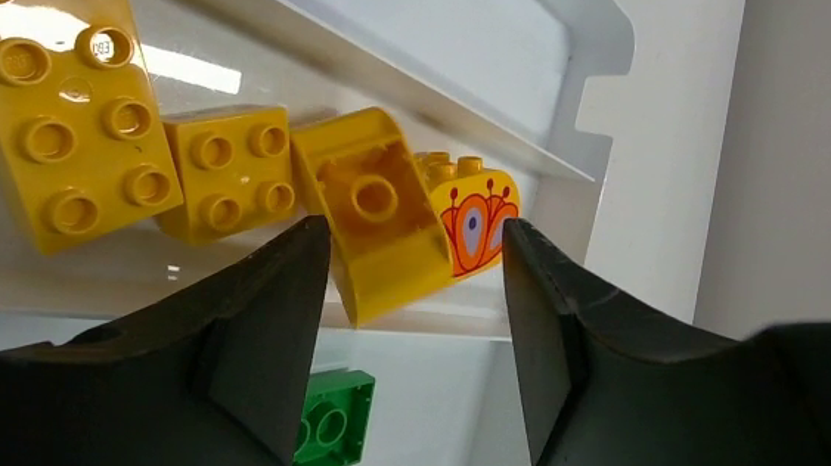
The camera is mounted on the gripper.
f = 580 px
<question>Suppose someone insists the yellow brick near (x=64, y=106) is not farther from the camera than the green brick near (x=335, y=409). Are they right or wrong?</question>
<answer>Right.</answer>
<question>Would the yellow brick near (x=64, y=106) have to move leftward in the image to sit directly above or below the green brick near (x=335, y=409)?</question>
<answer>No.</answer>
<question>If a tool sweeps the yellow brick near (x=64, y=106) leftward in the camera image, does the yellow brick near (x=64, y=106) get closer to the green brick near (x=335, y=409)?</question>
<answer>No.</answer>
